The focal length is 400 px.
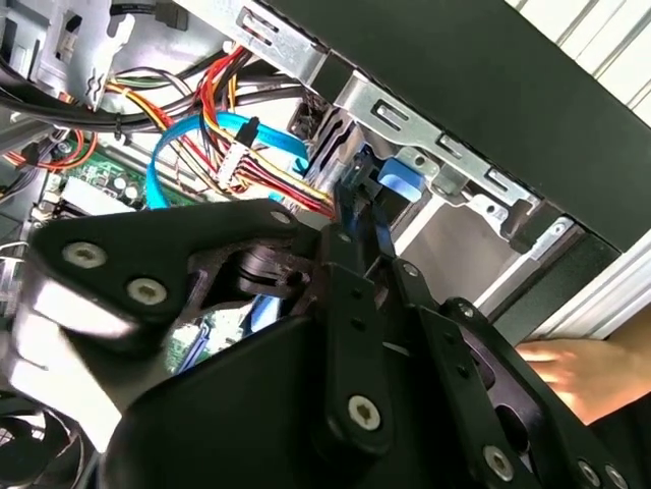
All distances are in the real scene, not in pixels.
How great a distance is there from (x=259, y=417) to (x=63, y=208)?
0.995 ft

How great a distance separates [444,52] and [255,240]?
76 millimetres

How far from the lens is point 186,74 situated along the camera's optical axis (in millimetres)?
275

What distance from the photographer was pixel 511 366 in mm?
104

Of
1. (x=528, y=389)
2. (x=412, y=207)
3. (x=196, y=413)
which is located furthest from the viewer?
(x=412, y=207)

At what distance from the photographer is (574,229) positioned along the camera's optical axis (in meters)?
0.151

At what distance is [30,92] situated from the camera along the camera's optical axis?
19.5cm

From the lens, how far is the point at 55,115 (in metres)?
0.210

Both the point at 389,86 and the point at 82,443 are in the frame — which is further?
the point at 82,443

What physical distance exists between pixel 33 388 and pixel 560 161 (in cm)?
15.5

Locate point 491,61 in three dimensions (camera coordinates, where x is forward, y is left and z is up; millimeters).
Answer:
(117, -49, 53)

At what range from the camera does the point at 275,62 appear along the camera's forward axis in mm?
120

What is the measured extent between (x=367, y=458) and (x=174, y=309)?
40mm

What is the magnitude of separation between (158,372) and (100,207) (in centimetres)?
27.5

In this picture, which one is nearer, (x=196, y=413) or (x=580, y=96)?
(x=196, y=413)

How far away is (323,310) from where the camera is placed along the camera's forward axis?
0.287ft

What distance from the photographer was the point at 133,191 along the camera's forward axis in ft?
0.970

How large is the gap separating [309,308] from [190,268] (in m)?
0.030

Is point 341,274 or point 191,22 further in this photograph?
point 191,22

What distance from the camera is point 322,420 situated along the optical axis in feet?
0.209

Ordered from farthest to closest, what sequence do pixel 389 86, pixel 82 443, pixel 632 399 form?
pixel 632 399, pixel 82 443, pixel 389 86

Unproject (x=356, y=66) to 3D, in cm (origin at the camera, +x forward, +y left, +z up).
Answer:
(11.9, -1.0, 5.2)

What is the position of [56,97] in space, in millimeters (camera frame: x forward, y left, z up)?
(231, 156, 84)
